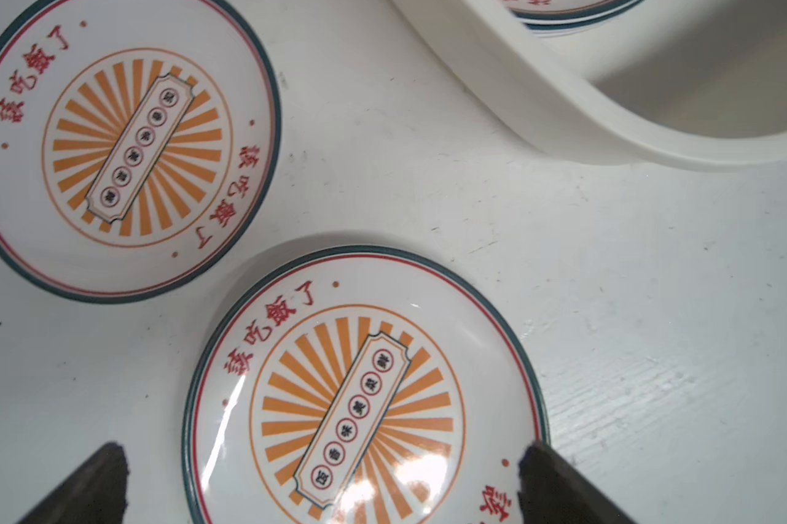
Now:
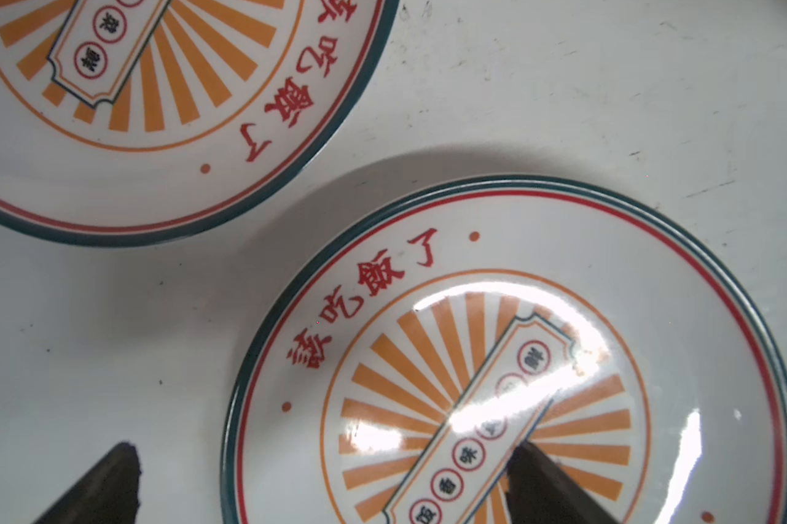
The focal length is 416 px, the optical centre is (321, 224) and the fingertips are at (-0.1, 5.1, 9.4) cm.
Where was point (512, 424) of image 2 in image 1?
[373, 406]
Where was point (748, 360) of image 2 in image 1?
[510, 359]
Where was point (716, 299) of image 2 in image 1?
[485, 319]
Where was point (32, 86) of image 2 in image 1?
[75, 213]
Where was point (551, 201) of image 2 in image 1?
[379, 260]
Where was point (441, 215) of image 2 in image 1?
[313, 272]
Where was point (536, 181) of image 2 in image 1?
[369, 249]
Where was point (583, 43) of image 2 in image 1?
[396, 167]
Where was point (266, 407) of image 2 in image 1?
[211, 404]
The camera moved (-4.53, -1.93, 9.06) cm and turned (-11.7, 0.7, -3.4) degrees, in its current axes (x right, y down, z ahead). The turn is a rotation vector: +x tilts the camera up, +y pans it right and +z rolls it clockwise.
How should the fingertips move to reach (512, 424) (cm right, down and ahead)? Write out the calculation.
In image 1: (373, 406)
Lens distortion: small
With the camera's turn undone = (373, 406) rotated by (11.7, -0.7, 3.4) degrees = (357, 314)
Parallax in x = 357 - 512 = -155 px
Pixels from centre = 357 - 321 = 36 px
Depth = (focal length * move right - pixels from centre * move ahead) / parallax = (416 * (-4.53) - 36 * 9.06) / (-155) = (-1884.48 - 326.16) / (-155) = -2210.64 / (-155) = 14.3 cm
Right of the camera: about 6.6 cm
Down from the camera: about 6.4 cm
From the fingertips = (right, down, depth) - fingertips = (6.6, 6.4, 14.3) - (-0.1, 5.1, 9.4) = (6.7, 1.3, 4.9) cm
Between the fingers? no
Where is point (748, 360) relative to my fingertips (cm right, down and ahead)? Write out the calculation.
In image 1: (510, 359)
Lens distortion: small
With the camera's turn undone = (510, 359) rotated by (11.7, -0.7, 3.4) degrees = (490, 279)
Parallax in x = 490 - 748 = -258 px
Pixels from centre = 490 - 321 = 169 px
Depth = (focal length * move right - pixels from centre * move ahead) / parallax = (416 * (-4.53) - 169 * 9.06) / (-258) = (-1884.48 - 1531.14) / (-258) = -3415.62 / (-258) = 13.2 cm
Right of the camera: about 13.6 cm
Down from the camera: about 4.1 cm
From the fingertips = (right, down, depth) - fingertips = (13.6, 4.1, 13.2) - (-0.1, 5.1, 9.4) = (13.7, -1.0, 3.8) cm
Between the fingers? no
